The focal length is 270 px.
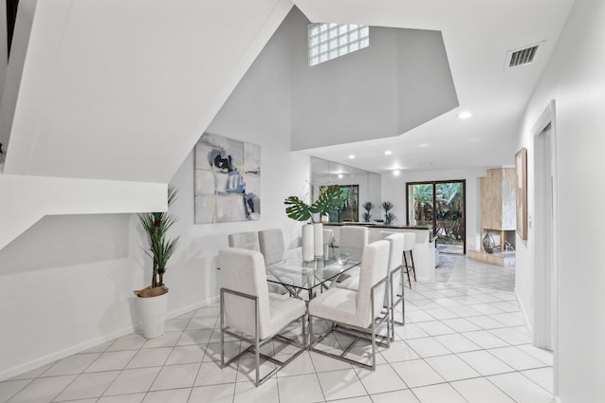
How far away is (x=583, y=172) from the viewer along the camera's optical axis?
1.30m

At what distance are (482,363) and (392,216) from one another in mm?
6768

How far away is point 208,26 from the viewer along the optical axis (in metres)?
1.71

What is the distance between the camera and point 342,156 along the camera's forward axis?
19.5 feet

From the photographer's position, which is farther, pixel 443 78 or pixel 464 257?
pixel 464 257

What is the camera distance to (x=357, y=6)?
58.1 inches

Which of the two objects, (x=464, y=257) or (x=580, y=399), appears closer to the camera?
(x=580, y=399)

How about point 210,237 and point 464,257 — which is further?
point 464,257

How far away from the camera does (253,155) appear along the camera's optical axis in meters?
4.31

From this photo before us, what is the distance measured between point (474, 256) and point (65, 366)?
7806 millimetres

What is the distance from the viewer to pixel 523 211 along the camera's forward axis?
285 cm

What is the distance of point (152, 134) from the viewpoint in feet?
6.84

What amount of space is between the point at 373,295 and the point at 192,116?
2.01m

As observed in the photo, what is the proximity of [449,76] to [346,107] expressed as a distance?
6.05ft

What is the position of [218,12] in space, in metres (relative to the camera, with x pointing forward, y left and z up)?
(1.67, 0.52, 1.17)

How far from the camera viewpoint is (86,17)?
1.37 metres

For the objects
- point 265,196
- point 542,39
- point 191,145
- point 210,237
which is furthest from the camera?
point 265,196

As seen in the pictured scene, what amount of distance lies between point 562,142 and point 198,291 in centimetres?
380

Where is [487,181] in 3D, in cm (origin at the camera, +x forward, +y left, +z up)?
(746, -514, 55)

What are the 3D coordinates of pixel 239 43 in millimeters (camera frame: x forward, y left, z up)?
(1897, 444, 1115)

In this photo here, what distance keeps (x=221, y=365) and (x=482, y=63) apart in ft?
10.2

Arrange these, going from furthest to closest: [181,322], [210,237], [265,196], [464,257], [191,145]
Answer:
[464,257] > [265,196] > [210,237] > [181,322] > [191,145]

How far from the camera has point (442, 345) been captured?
2.52 m
